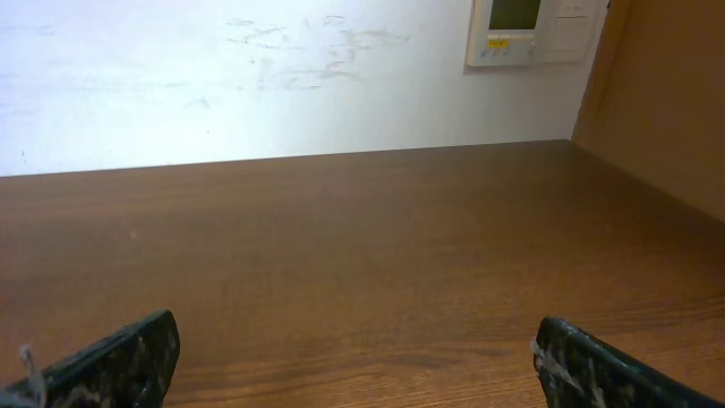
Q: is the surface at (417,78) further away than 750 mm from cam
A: no
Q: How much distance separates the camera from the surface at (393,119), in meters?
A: 0.623 m
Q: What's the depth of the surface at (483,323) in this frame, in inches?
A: 12.4 in
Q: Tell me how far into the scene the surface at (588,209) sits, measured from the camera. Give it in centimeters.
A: 48.1 cm
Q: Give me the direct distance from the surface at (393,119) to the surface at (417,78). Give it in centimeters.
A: 7.5 cm
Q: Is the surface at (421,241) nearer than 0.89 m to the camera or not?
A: yes
